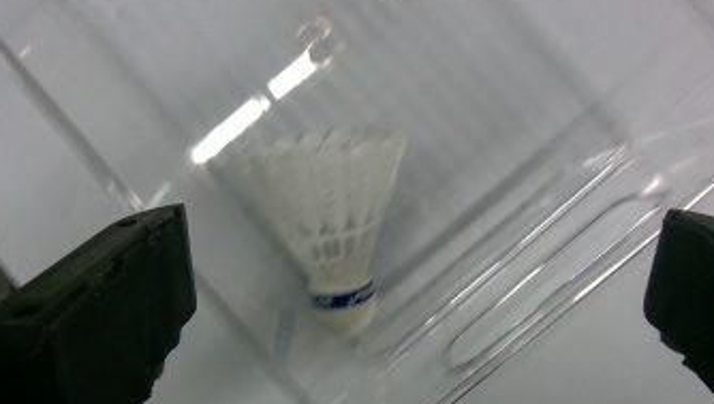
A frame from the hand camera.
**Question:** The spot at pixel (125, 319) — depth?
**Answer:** ~2.8 inches

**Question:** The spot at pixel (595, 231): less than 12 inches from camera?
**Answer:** Yes

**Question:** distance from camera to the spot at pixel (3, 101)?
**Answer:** ~8.6 inches

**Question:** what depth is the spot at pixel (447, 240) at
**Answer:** ~8.0 inches

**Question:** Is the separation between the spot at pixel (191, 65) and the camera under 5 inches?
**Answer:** No

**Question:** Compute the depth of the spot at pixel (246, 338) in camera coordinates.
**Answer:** ~8.3 inches

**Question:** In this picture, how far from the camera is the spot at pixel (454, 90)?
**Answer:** ~8.0 inches

